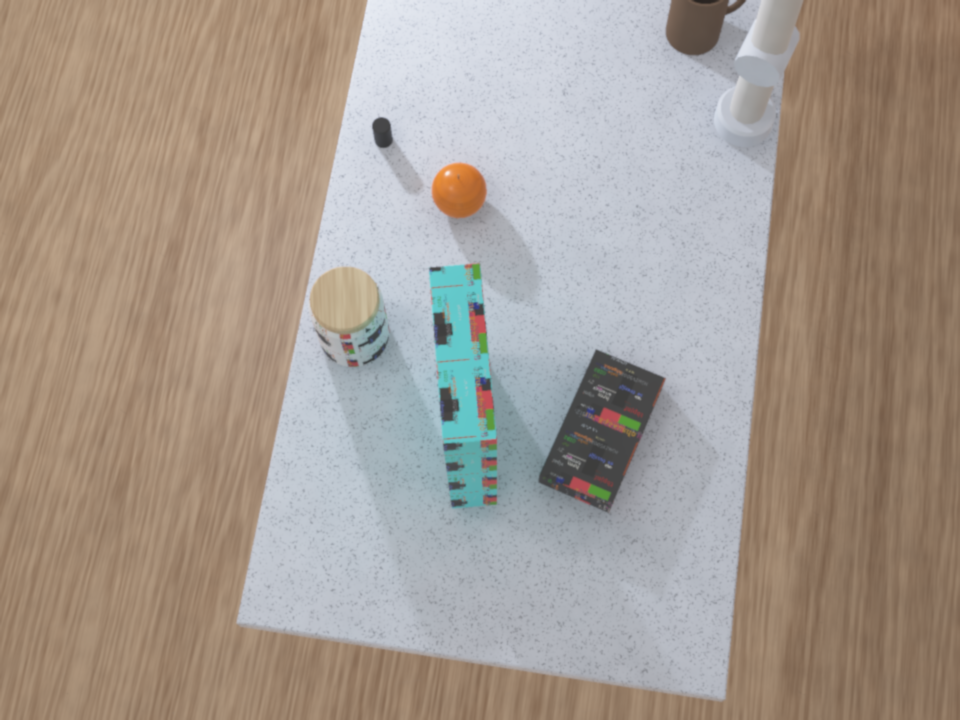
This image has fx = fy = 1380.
Input: which of the cylinder seen at (382, 132) and point (885, 716) does the camera see from farther away
Output: point (885, 716)
Input: depth from camera for point (951, 73)
Output: 9.3 feet
Input: the camera and point (490, 502) less than 4 feet apart?
Output: nope
Input: Need the farther of the box seen at (601, 430) and point (807, 1) from the camera.
Output: point (807, 1)
Input: What's the depth of the jar seen at (349, 316) in this frame?
Output: 5.2 feet
Input: Need depth of point (855, 608) from the camera.
Output: 8.2 feet
Input: What's the camera's distance to point (611, 359)?
Output: 5.4 feet
